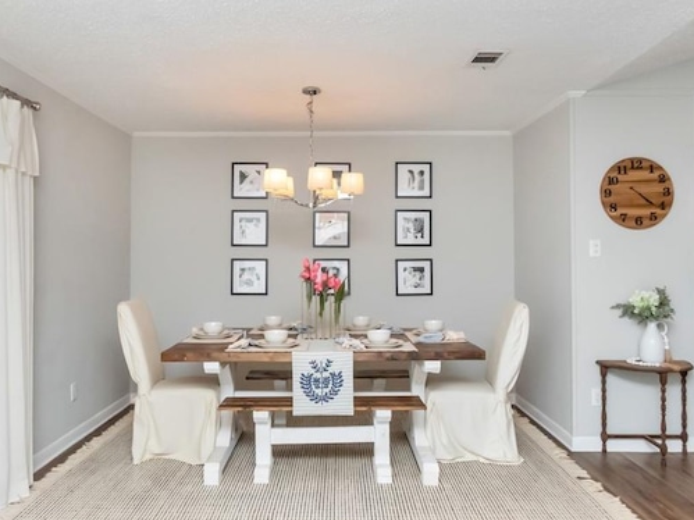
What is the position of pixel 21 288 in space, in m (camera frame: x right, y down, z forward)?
(-1.74, 0.15, 2.57)

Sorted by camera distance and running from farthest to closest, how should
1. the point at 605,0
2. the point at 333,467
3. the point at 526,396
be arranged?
the point at 526,396 > the point at 333,467 > the point at 605,0

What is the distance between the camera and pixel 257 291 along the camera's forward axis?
14.6 feet

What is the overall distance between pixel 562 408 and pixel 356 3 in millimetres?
2946

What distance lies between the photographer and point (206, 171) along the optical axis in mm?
4477

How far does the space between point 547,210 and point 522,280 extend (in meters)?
0.76

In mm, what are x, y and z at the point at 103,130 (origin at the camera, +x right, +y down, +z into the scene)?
(-1945, -1036, 3901)

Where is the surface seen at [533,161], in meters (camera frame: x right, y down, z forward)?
(1.52, -0.80, 4.10)

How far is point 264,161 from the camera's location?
4.50 m

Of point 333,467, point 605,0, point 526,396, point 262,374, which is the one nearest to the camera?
point 605,0

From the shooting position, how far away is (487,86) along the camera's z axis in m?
3.37

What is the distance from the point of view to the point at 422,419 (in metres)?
3.04

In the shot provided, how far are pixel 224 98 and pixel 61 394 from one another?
7.59 ft

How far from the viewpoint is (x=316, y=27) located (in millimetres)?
2450

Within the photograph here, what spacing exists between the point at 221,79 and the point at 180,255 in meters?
1.85

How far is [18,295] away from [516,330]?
2.82 m

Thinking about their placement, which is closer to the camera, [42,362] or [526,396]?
[42,362]

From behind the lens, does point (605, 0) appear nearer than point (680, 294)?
Yes

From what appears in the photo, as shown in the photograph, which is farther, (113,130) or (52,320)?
(113,130)

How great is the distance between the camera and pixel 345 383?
8.95 feet

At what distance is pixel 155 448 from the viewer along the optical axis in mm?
3026

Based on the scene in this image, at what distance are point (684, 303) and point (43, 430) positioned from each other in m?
4.25

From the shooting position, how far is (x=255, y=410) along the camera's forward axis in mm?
2723
